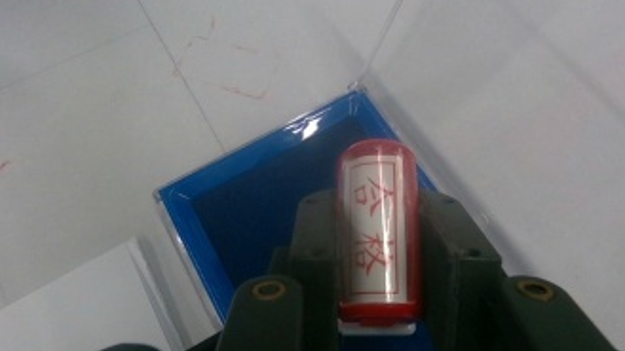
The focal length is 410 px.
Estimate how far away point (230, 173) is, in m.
0.14
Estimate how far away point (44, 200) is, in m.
0.16
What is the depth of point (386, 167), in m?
0.10
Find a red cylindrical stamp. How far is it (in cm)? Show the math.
Position in the image: (377, 186)
Edge pixels: (377, 139), (380, 325)
Apparent size = sqrt((380 - 377)^2 + (325 - 139)^2) = 186 px
True size ≈ 4.4 cm
Distance = focal length * true size / apparent size = 410 * 4.4 / 186 = 9.7 cm
